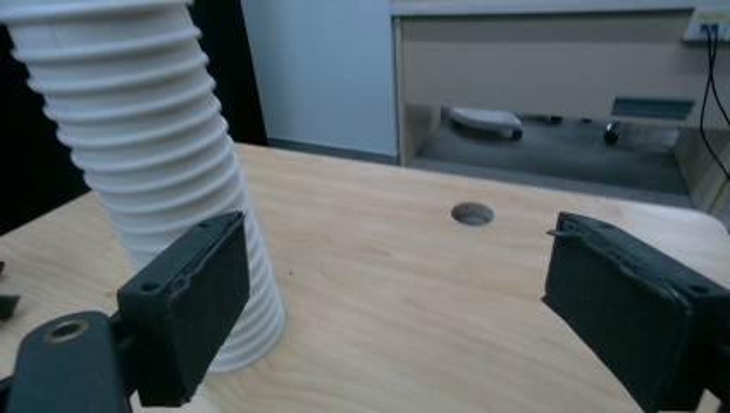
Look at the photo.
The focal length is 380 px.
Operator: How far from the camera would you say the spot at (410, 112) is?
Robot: around 1.733 m
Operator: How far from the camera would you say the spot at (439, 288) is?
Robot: around 0.351 m
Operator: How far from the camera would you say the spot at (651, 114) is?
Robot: around 1.222 m
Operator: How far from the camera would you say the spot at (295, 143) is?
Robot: around 2.035 m
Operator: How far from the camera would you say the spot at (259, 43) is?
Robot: around 1.780 m
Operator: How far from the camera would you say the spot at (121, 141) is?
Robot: around 0.190 m
